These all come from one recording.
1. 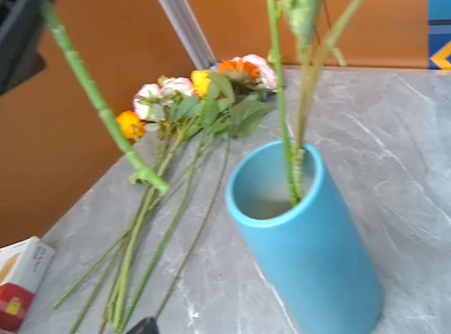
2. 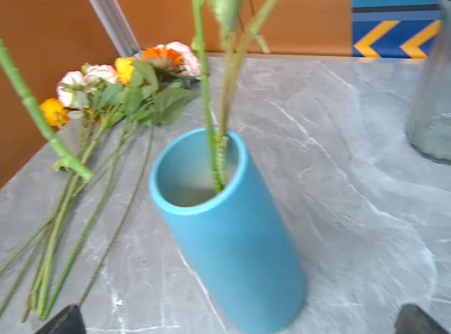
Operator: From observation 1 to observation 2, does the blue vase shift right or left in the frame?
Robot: left
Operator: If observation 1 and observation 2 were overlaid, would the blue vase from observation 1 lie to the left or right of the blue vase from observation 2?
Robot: right
